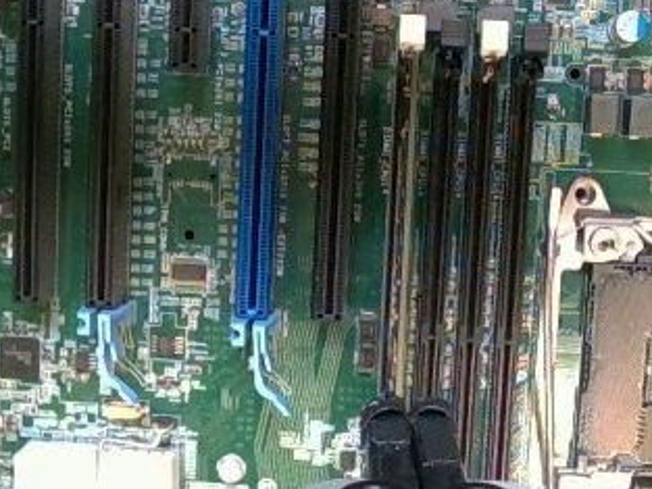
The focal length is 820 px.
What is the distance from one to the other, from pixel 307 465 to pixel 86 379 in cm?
6.7

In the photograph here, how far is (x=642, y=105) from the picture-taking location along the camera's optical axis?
0.21 m

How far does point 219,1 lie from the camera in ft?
0.72

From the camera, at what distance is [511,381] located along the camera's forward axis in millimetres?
225

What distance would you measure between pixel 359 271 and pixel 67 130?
0.09 m

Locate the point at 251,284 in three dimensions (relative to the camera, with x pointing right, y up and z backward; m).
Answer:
(-0.020, -0.010, -0.222)

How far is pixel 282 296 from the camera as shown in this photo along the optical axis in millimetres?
229

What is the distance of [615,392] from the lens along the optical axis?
225mm

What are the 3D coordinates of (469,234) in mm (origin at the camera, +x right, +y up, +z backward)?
(39, 3, -220)

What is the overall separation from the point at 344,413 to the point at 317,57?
0.10 meters

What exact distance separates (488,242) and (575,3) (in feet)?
0.22

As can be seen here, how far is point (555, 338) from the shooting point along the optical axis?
0.734 feet

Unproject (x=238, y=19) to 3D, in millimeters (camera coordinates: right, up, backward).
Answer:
(-24, 61, -220)

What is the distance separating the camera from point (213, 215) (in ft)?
0.74

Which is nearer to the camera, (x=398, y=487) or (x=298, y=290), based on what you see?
(x=398, y=487)

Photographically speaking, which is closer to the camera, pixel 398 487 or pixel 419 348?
pixel 398 487

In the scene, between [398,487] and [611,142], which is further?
[611,142]

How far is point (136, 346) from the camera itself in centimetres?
23.3

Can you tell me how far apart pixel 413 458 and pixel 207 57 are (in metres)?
0.13

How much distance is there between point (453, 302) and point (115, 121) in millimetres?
103

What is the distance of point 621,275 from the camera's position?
0.22m
